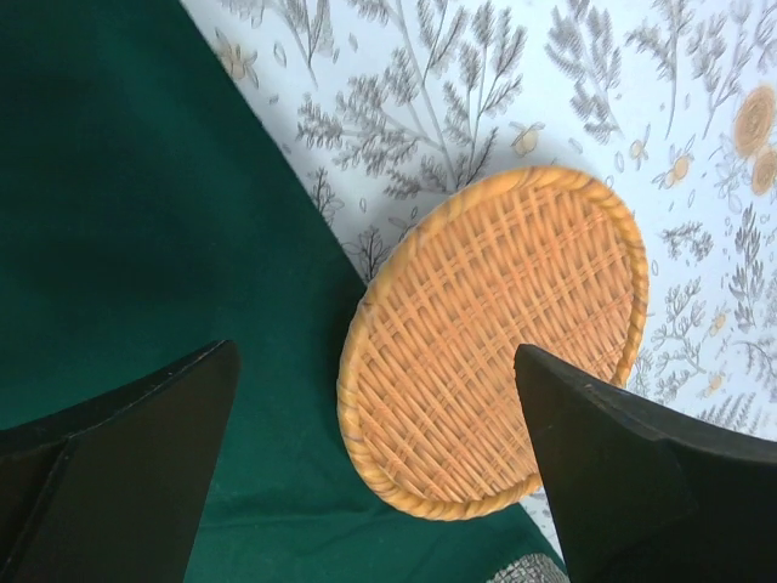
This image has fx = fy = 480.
Input: What is the Euclidean distance from the gripper fingertips to the round orange woven basket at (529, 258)? Reply in plain English.
Output: approx 10.6 cm
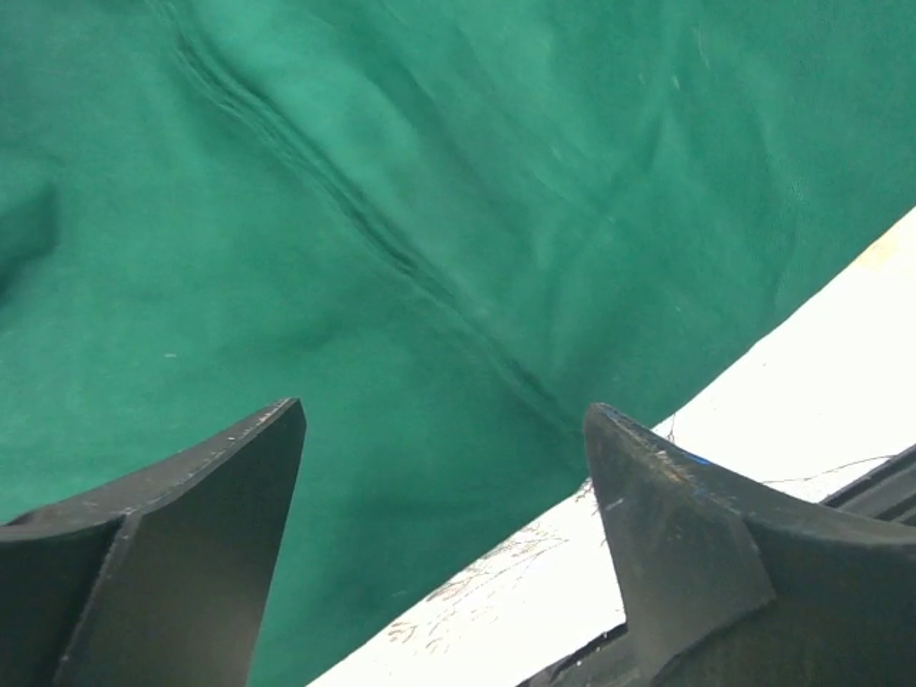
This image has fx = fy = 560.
Input: What is the Euclidean distance from the gripper fingertips to the green cloth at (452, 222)? Reply in plain English.
Output: approx 6.6 cm
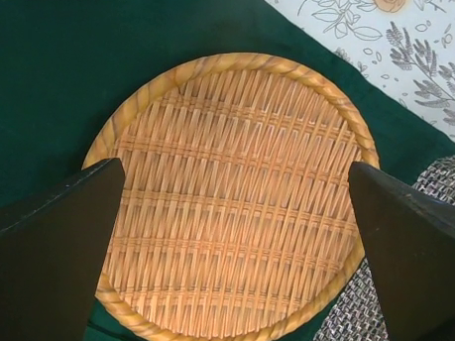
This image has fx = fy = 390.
Input: What is the Euclidean distance from the gripper fingertips to the round orange woven basket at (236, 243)? Reply in plain English.
Output: approx 9.8 cm
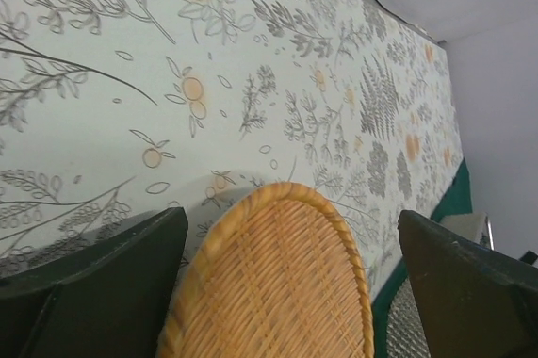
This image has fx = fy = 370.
Input: What is the Euclidean distance from the gripper fingertips to the round orange woven basket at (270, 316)? Reply in plain English.
Output: approx 6.3 cm
